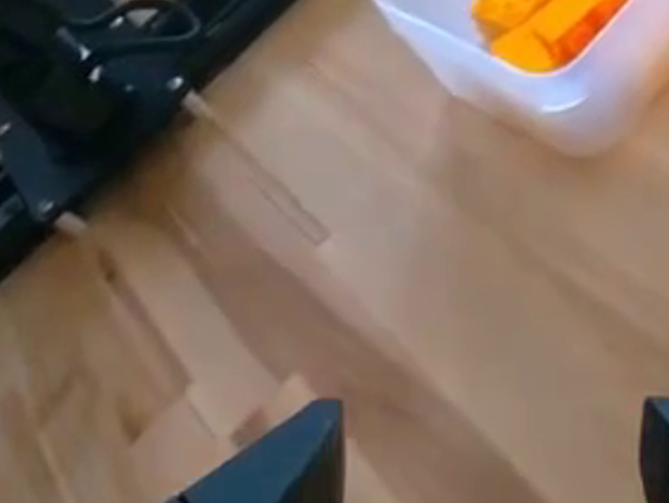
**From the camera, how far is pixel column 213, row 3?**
0.539 m

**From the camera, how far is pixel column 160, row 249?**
0.458 m

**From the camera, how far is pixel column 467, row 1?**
0.405 m

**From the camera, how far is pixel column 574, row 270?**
0.317 m

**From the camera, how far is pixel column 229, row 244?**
0.432 m

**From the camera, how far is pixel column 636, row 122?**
0.338 m

